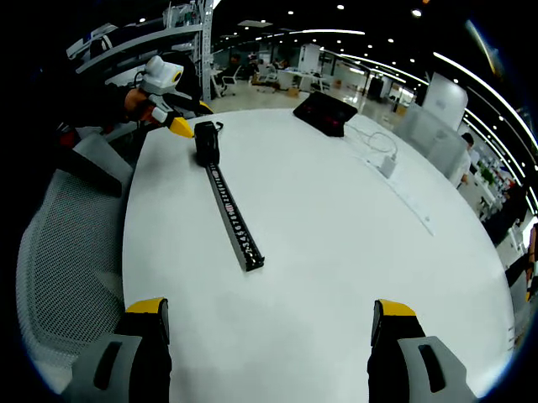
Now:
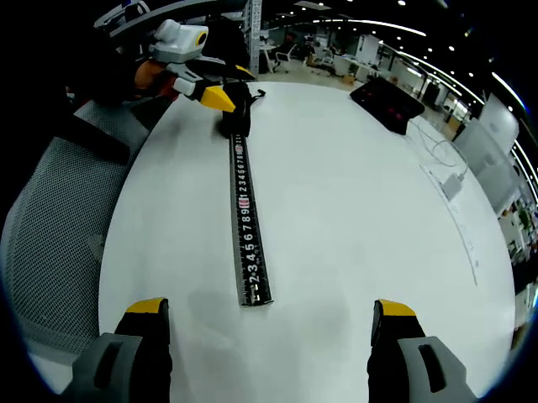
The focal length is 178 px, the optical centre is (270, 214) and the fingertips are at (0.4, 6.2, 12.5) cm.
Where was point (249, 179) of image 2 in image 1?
[229, 193]
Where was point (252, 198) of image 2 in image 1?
[235, 206]
